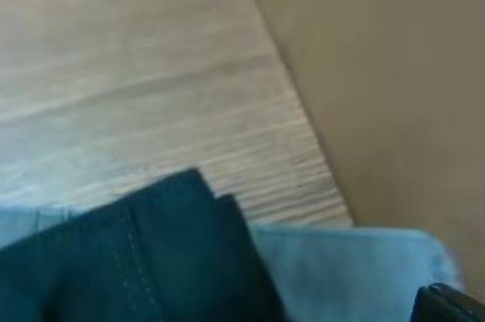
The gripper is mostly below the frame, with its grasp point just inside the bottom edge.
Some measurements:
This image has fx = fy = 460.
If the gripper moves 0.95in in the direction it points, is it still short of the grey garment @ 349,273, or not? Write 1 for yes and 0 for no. 1
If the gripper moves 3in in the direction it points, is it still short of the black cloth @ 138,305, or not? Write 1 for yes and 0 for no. 0
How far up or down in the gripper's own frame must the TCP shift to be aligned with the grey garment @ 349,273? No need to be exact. Go 4cm down.
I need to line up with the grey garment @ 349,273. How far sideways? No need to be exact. 5cm to the right, roughly.
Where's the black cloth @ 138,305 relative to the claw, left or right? For the black cloth @ 138,305, it's left.
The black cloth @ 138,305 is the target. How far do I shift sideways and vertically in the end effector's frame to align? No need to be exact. It's 2cm to the left and 4cm down.
